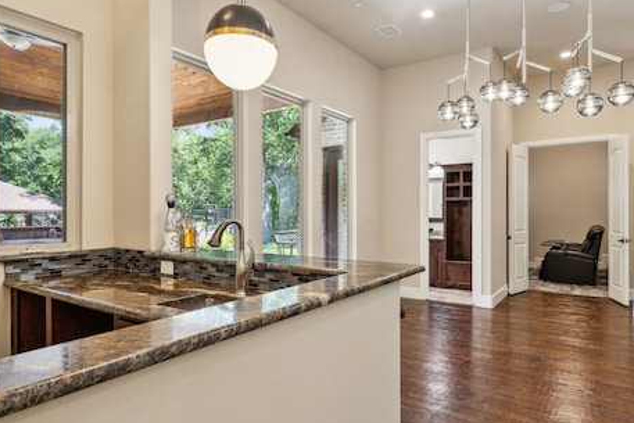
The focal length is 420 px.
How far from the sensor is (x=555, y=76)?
6.47m

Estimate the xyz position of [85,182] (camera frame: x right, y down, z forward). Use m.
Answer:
(-1.52, -0.19, 2.81)

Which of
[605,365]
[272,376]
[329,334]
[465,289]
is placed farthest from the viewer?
[465,289]

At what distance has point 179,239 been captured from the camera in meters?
2.71

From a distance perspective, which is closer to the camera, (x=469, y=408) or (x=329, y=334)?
(x=329, y=334)

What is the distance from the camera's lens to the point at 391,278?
1.76 m

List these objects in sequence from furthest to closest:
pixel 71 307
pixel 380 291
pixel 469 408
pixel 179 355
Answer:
pixel 469 408 > pixel 71 307 > pixel 380 291 > pixel 179 355

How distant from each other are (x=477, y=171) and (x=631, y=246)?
268 centimetres

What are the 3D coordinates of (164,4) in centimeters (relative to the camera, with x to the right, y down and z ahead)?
(-98, -133, 275)

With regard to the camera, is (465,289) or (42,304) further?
(465,289)

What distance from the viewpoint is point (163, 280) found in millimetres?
2472

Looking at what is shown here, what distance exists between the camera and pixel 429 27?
485cm

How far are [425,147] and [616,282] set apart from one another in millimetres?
3217

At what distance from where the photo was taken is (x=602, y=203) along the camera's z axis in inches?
308

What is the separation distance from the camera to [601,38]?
5.08m

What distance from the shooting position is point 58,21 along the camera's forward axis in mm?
2677

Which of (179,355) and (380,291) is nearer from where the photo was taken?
(179,355)

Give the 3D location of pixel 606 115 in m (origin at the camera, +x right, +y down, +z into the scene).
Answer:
(4.18, -1.38, 6.00)

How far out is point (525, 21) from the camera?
4.25 m

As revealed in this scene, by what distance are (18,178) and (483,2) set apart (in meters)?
4.30

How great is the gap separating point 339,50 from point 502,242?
11.6 feet

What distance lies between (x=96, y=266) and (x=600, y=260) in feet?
27.7

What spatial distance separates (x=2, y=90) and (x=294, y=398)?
99.0 inches
